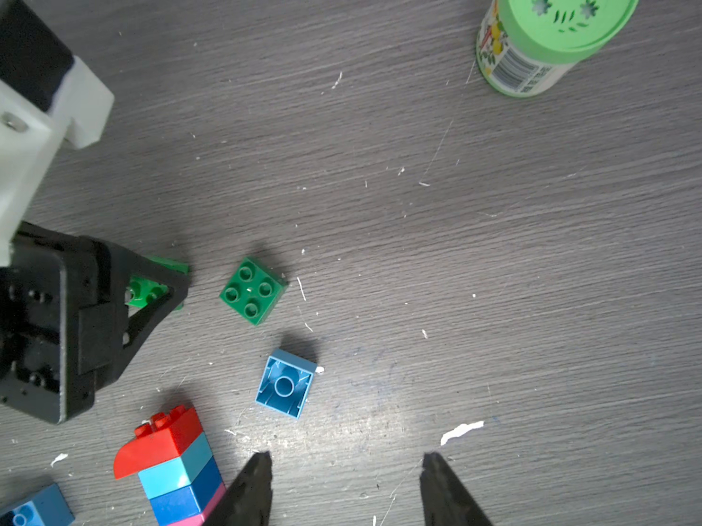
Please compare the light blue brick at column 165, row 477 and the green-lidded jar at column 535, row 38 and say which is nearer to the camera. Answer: green-lidded jar
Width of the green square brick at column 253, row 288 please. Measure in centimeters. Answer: 3.3
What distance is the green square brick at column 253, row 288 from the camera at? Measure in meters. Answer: 0.211
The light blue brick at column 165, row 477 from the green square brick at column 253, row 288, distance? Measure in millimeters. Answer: 129
